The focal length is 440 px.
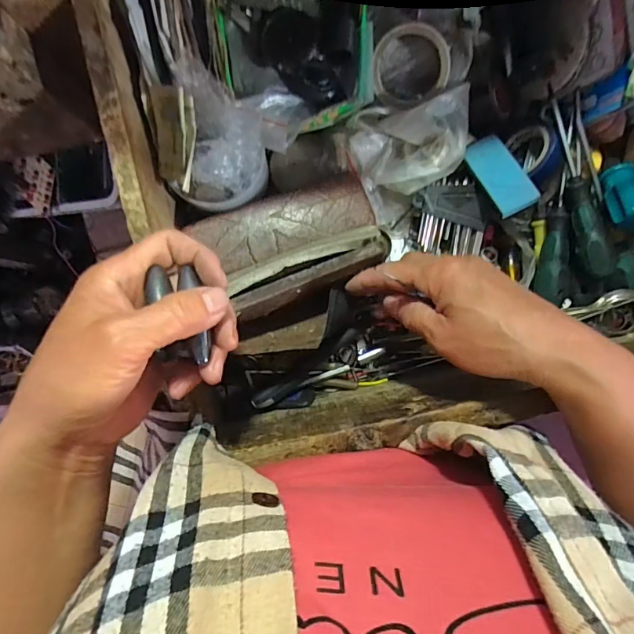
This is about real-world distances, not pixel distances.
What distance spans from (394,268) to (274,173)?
0.14m

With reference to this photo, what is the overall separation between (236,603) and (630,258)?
1.252ft

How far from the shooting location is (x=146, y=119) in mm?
316

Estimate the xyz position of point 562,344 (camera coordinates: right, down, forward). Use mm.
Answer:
(135, 15, 243)

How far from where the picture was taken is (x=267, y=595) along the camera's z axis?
0.537 ft

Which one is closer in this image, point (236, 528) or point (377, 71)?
point (236, 528)

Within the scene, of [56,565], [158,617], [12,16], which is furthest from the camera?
[12,16]

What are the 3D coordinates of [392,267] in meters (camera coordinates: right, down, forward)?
(0.052, -0.034, 0.306)

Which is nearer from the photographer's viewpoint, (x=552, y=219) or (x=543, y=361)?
(x=543, y=361)

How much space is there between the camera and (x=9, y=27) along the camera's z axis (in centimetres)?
27.9

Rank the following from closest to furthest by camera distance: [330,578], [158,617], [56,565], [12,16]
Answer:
[158,617] → [330,578] → [56,565] → [12,16]

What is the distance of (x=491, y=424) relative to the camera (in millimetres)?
295

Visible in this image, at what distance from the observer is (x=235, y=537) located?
18.1cm

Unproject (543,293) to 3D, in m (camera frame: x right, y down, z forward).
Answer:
(0.186, -0.020, 0.364)

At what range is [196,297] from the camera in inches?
8.80

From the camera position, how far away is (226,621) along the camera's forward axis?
156 millimetres

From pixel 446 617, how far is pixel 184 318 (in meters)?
0.17

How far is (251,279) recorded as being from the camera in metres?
0.31

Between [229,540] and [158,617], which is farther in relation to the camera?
[229,540]

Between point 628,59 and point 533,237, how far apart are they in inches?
5.37

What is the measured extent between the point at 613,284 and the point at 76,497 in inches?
16.41

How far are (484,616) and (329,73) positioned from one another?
347 mm

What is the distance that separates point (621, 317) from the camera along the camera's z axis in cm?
39.7
